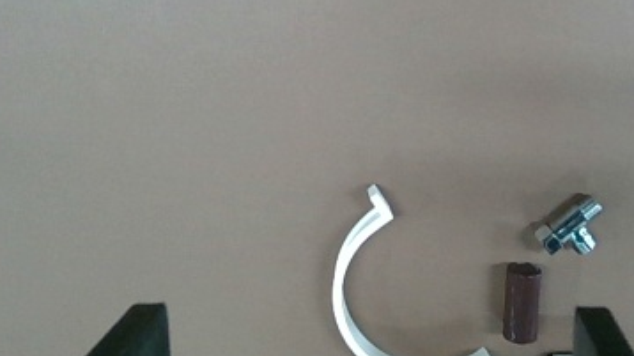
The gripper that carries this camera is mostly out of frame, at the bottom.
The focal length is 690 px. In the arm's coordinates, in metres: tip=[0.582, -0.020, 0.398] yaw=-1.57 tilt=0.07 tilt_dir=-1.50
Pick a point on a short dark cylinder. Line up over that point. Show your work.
Short dark cylinder: pixel (525, 277)
Where the gripper would land: (370, 121)
Error right in the image ≈ 0.124 m
Error up in the image ≈ -0.130 m
Image right, in the arm's axes = (cos(yaw), sin(yaw)) = (cos(-1.57), sin(-1.57)) = (0.001, -1.000)
Image up, in the arm's axes = (-sin(yaw), cos(yaw)) = (1.000, 0.001)
Move = error right × image right + error up × image up = 0.124 × (0.001, -1.000) + (-0.130) × (1.000, 0.001) = (-0.130, -0.124) m
Goal = tip + move = (0.582, -0.020) + (-0.130, -0.124) = (0.452, -0.144) m
Distance to move = √((-0.130)² + (-0.124)²) = 0.180 m
Lined up before the move (within 0.02 m)? 0.180 ≥ 0.02, so no
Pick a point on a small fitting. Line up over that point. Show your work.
Small fitting: pixel (564, 229)
Where the gripper would land: (370, 121)
Error right in the image ≈ 0.157 m
Error up in the image ≈ -0.092 m
Image right, in the arm's axes = (cos(yaw), sin(yaw)) = (cos(-1.57), sin(-1.57)) = (0.001, -1.000)
Image up, in the arm's axes = (-sin(yaw), cos(yaw)) = (1.000, 0.001)
Move = error right × image right + error up × image up = 0.157 × (0.001, -1.000) + (-0.092) × (1.000, 0.001) = (-0.092, -0.157) m
Goal = tip + move = (0.582, -0.020) + (-0.092, -0.157) = (0.490, -0.177) m
Distance to move = √((-0.092)² + (-0.157)²) = 0.182 m
Lined up before the move (within 0.02 m)? 0.182 ≥ 0.02, so no
